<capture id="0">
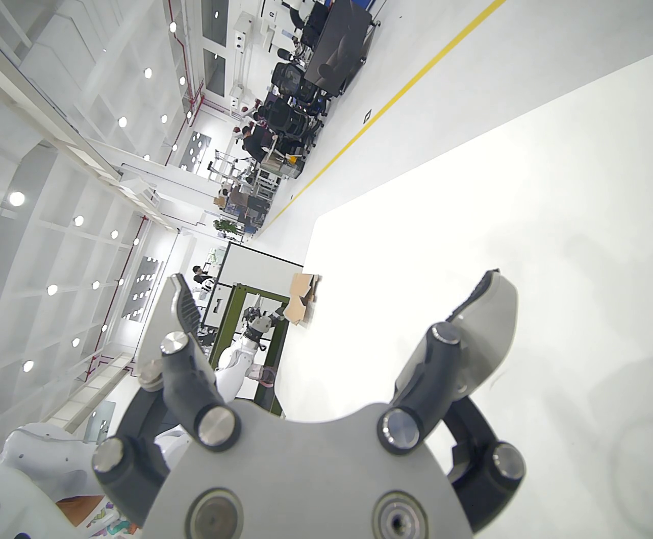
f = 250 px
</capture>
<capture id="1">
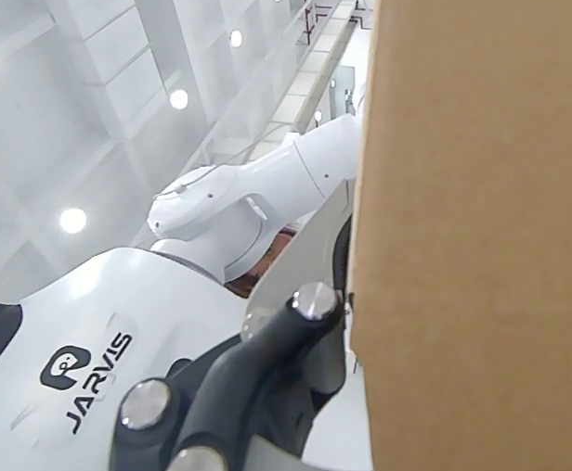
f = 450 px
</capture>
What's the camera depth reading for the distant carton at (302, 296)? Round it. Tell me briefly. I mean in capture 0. It's 71 centimetres away.
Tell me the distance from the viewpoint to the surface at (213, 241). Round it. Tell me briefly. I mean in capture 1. Somewhere near 54 centimetres.
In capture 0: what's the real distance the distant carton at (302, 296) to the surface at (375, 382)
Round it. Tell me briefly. About 37 centimetres, straight-line.
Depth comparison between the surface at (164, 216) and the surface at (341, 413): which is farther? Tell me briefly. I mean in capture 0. The surface at (164, 216) is the more distant one.
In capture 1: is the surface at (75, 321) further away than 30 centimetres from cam Yep
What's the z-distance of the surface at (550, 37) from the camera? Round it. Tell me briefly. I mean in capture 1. 7 centimetres.
